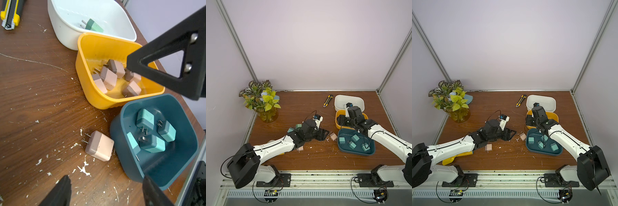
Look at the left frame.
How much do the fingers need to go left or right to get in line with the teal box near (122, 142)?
right 1.3 inches

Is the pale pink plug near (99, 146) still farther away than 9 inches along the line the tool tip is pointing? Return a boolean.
false

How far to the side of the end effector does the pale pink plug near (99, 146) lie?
left 0.4 inches

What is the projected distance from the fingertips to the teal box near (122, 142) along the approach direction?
about 4.1 inches

